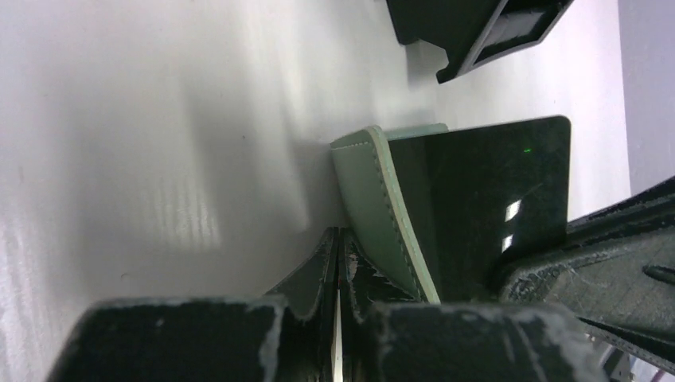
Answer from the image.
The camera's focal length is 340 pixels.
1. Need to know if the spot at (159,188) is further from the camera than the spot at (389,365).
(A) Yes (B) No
A
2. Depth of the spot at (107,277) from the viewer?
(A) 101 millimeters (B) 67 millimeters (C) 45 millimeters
A
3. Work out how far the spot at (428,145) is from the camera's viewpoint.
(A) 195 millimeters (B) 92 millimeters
B
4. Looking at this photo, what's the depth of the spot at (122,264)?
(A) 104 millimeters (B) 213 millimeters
A
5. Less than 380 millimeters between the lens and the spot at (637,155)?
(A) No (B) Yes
A
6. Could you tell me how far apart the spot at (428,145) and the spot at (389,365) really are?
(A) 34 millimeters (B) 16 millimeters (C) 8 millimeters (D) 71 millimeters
D
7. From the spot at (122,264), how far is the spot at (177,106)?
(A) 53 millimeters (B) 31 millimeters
A
